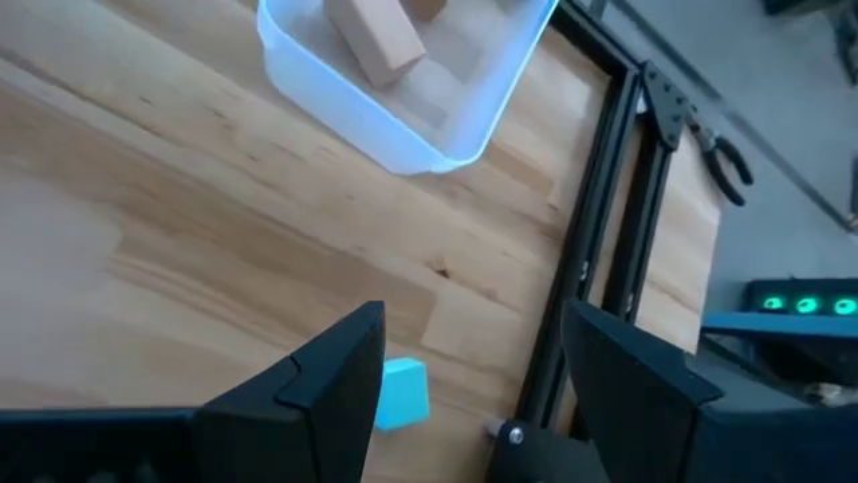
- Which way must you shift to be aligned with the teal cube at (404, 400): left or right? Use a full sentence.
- Horizontally, the teal cube at (404, 400) is offset from the gripper to the left.
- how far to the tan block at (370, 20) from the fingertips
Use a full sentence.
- Measured from the fingertips, the tan block at (370, 20) is 203 mm away.
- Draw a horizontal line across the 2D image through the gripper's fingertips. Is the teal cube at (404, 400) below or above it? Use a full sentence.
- In the 2D image, the teal cube at (404, 400) is below the gripper's fingertips.
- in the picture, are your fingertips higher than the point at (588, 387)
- Yes.
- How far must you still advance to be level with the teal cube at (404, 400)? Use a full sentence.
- Measured along the approach axis, the fingertips are short of the teal cube at (404, 400) by 94 mm.
